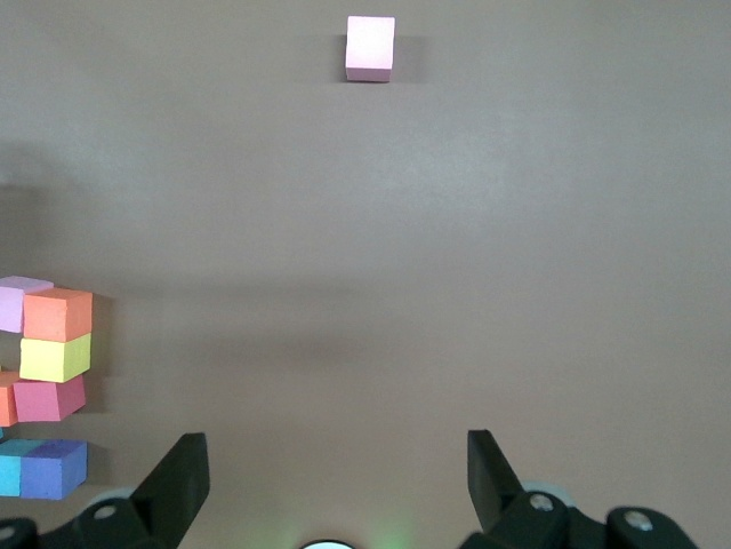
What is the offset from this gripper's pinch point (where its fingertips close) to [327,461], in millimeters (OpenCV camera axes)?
(-54, 234, 535)

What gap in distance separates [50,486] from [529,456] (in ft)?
2.37

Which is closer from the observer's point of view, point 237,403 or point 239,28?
point 239,28

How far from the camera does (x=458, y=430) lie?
687 millimetres

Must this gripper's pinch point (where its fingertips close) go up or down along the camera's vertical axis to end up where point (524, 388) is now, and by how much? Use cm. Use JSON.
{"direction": "down", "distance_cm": 11.2}

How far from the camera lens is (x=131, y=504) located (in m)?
0.11

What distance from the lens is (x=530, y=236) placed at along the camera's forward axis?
641 millimetres

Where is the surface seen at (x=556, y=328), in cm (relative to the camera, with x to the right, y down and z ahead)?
(28.2, 7.9, 66.0)

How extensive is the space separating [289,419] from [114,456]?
293mm

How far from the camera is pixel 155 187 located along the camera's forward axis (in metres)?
0.64

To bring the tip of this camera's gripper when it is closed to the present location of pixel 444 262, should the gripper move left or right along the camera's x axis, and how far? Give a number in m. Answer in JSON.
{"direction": "right", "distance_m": 0.123}

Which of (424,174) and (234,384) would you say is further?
(234,384)

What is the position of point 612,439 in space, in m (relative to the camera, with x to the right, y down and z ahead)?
(0.381, 0.255, 0.683)

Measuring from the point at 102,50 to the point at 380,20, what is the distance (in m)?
0.40

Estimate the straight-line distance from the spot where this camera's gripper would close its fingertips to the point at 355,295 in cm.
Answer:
49.7

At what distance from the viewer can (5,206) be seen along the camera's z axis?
25.54 inches

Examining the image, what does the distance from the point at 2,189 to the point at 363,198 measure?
0.53 metres

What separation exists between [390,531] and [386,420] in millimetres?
193

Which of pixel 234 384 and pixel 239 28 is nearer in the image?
pixel 239 28

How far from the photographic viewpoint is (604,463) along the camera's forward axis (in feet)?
2.26

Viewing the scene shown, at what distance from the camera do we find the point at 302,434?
69.3 centimetres

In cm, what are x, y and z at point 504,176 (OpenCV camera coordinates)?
(19.4, -14.2, 63.0)

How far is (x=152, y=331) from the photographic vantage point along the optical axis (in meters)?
0.67

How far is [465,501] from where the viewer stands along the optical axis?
2.307 ft

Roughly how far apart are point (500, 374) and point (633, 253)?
0.26 m
